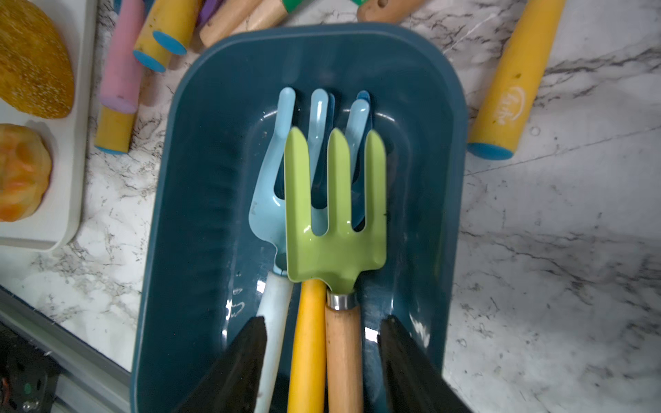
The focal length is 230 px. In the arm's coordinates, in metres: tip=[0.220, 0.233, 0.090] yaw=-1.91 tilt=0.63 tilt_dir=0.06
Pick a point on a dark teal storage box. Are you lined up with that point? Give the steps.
Dark teal storage box: at (210, 261)
Spot straight below the gripper: (344, 297)
Offset right in the image ≈ -0.107 m
Offset up in the image ≈ 0.014 m
Image right, in the arm's axes = (cos(yaw), sin(yaw)) = (cos(-1.91), sin(-1.91)) = (-0.333, -0.943)
Image up, in the arm's axes = (-sin(yaw), cos(yaw)) = (0.943, -0.333)
Move = offset right × image right + offset up × image up = -0.107 × (-0.333, -0.943) + 0.014 × (0.943, -0.333) = (0.049, 0.096) m
Target = tip + move = (0.220, 0.233) + (0.049, 0.096) = (0.269, 0.329) m
Length of the move = √(0.049² + 0.096²) = 0.108 m
Lined up (within 0.02 m)? 0.108 ≥ 0.02, so no
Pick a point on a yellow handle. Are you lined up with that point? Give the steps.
Yellow handle: at (503, 114)
Spot straight below the gripper: (344, 297)
Offset right in the image ≈ 0.092 m
Offset up in the image ≈ 0.101 m
Image right, in the arm's axes = (cos(yaw), sin(yaw)) = (cos(-1.91), sin(-1.91)) = (-0.333, -0.943)
Image up, in the arm's axes = (-sin(yaw), cos(yaw)) = (0.943, -0.333)
Move = offset right × image right + offset up × image up = 0.092 × (-0.333, -0.943) + 0.101 × (0.943, -0.333) = (0.065, -0.120) m
Target = tip + move = (0.220, 0.233) + (0.065, -0.120) = (0.285, 0.113) m
Length of the move = √(0.065² + (-0.120)²) = 0.136 m
Lined up (within 0.02 m)? 0.136 ≥ 0.02, so no
